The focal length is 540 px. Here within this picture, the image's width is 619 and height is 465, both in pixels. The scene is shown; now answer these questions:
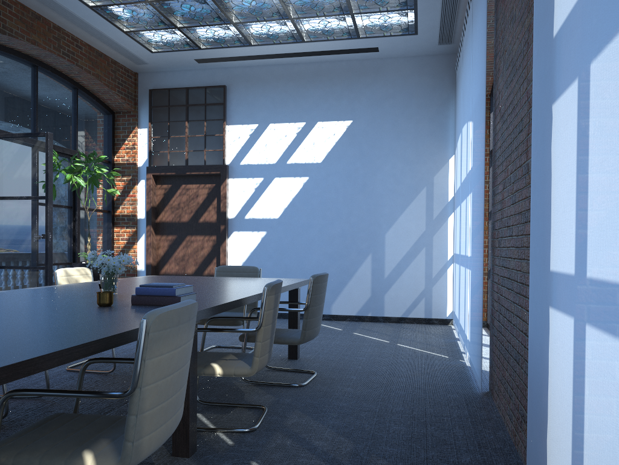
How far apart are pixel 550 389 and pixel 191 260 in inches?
293

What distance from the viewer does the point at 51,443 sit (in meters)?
2.00

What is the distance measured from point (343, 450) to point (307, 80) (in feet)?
21.4

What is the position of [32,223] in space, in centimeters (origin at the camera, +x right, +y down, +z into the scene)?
(-329, -36, 638)

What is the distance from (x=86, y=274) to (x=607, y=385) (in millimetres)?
4887

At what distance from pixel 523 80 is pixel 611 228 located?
1905mm

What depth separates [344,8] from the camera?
6.47 m

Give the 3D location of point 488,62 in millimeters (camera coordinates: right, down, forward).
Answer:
(2298, -2465, 6892)

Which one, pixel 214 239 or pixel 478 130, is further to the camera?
pixel 214 239

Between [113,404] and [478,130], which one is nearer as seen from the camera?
[113,404]

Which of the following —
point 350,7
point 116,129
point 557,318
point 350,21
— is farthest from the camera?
point 116,129

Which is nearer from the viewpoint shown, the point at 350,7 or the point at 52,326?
the point at 52,326

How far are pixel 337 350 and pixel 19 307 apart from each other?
366cm

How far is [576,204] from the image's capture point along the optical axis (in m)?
1.67

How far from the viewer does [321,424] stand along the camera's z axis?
11.3 feet

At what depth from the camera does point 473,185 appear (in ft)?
16.4

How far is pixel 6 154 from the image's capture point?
645cm

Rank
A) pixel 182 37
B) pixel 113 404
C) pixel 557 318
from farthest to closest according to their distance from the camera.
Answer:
pixel 182 37 → pixel 113 404 → pixel 557 318

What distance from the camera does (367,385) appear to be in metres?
4.43

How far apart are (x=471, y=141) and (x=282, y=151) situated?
3.83 m

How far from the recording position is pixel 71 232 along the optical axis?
7.99 meters

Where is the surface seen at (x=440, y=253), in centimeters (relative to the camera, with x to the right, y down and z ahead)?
(196, 0, 797)

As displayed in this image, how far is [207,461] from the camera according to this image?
9.38 ft
